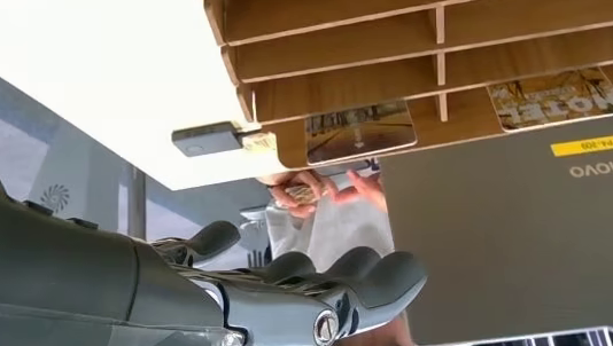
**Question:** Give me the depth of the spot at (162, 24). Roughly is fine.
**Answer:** Around 35cm

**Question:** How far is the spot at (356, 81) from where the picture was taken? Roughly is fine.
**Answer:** Around 25cm

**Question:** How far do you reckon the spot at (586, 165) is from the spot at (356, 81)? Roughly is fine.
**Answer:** Around 23cm

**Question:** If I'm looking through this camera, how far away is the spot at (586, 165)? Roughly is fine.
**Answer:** Around 38cm

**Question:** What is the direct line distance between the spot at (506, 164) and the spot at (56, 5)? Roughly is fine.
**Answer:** Around 35cm

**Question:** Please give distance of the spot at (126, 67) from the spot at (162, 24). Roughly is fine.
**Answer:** Around 6cm

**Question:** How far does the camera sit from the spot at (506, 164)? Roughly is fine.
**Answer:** Around 40cm

